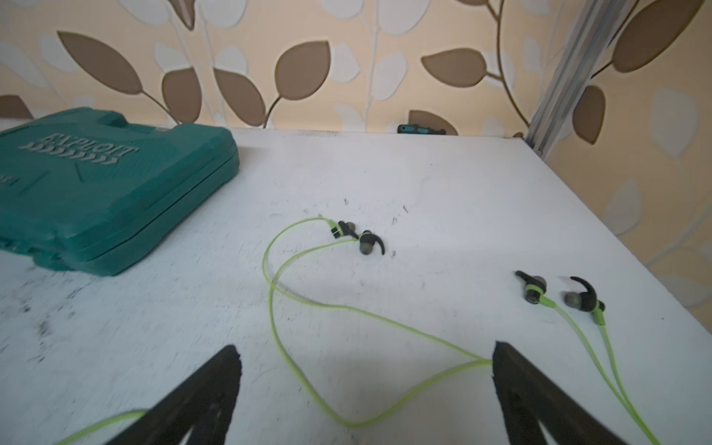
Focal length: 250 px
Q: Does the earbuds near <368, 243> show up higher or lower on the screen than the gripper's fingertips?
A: higher
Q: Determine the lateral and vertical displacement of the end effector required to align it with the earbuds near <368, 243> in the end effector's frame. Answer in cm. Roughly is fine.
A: 1 centimetre to the right; 4 centimetres down
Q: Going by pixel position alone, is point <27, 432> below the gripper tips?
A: yes
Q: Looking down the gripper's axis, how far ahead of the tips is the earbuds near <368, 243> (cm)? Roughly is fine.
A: 15 centimetres
